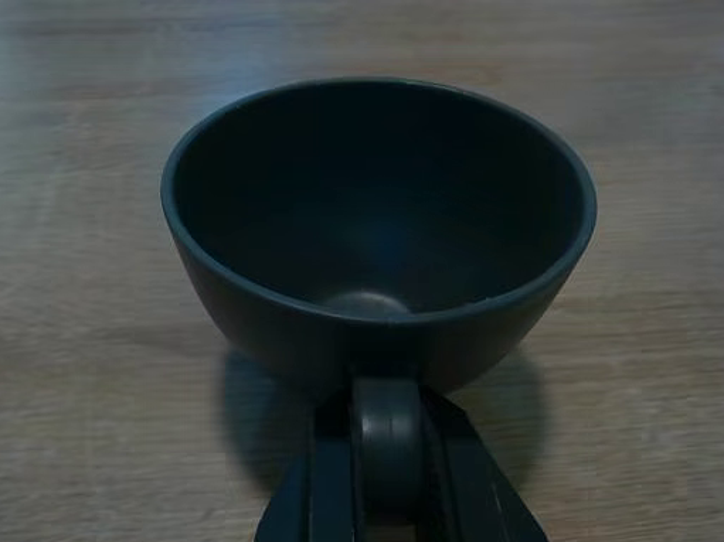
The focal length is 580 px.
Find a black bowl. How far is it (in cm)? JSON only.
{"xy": [374, 225], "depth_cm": 17.0}
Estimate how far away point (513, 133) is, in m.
0.137
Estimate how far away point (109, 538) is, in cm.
14.0
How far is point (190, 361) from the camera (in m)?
0.178
